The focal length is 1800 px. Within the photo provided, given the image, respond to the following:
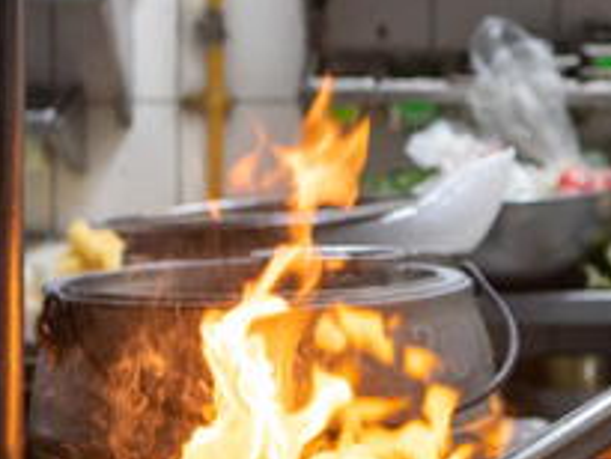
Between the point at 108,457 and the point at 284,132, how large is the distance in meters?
2.70

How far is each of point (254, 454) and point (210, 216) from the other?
1.24 meters

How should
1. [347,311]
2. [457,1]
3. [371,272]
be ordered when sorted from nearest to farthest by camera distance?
[347,311] < [371,272] < [457,1]

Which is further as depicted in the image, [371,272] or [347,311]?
[371,272]

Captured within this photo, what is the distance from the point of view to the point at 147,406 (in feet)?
5.38

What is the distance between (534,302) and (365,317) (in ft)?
6.95

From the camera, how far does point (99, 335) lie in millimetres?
1661

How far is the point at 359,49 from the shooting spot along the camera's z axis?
4283mm

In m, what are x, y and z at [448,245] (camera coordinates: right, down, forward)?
(0.25, 0.03, 3.13)

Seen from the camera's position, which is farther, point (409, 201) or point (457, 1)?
point (457, 1)

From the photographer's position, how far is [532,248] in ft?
11.9

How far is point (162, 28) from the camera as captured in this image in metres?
4.31

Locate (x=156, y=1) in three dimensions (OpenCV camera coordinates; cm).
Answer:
(-35, -54, 430)

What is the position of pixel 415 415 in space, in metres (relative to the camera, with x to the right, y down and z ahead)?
(0.10, 0.17, 1.63)

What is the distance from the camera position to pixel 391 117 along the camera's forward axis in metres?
4.25

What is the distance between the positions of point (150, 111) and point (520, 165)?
93 centimetres

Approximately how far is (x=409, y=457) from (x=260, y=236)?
848 millimetres

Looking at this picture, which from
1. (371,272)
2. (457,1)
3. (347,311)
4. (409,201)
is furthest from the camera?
(457,1)

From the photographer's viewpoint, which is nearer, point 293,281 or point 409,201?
point 293,281

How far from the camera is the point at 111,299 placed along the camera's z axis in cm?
167

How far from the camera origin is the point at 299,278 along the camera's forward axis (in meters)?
1.87

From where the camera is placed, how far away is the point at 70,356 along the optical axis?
1691 millimetres

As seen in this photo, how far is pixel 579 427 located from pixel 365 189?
9.30 feet
